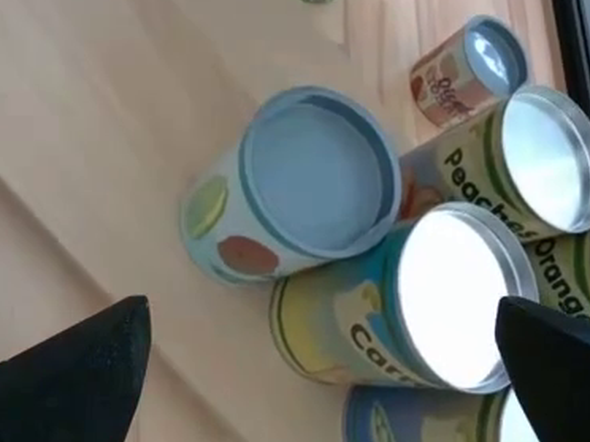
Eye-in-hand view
The distance from the camera to pixel (535, 411) is ninety-four millimetres.
The segment joining pixel (383, 306) and pixel (84, 151) has a length of one hundred fifty millimetres.
Along the camera's viewing axis, pixel (140, 149) is two hundred forty-three millimetres out.
The estimated depth of pixel (568, 165) from the camera is two hundred thirty-five millimetres.
Measured point to point, pixel (140, 149) and pixel (568, 165) are one hundred ninety-nine millimetres apart.
